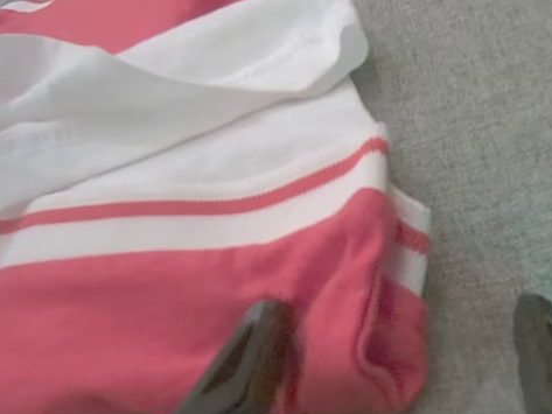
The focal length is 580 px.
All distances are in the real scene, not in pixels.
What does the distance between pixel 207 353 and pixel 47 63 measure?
0.088 metres

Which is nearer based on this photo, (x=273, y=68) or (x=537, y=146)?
(x=537, y=146)

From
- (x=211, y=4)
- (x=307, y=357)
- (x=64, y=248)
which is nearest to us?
(x=307, y=357)

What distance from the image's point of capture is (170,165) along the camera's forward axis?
14.0cm

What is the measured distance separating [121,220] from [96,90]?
37mm

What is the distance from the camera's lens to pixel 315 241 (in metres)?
0.103

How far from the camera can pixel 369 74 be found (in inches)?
6.01

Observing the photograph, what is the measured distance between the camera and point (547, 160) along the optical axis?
10.9cm

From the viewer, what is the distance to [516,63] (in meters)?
0.131

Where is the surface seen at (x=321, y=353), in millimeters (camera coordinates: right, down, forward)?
(7, 24, 91)

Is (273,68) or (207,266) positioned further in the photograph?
(273,68)

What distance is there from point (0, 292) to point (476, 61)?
11.7 centimetres

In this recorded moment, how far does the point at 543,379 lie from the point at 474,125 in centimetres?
6.5

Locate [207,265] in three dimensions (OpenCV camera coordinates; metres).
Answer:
(-0.013, 0.011, 0.112)

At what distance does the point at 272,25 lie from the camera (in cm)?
15.8

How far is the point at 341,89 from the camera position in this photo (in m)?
0.144

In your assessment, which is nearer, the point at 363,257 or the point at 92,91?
the point at 363,257

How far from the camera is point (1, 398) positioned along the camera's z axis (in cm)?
11.4

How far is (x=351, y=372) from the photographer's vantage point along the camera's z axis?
0.087 m

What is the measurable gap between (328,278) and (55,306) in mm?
56

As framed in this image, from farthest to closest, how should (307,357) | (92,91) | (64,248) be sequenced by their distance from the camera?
(92,91), (64,248), (307,357)

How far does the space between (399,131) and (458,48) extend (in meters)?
0.030

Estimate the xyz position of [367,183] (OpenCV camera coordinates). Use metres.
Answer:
(0.016, -0.004, 0.104)
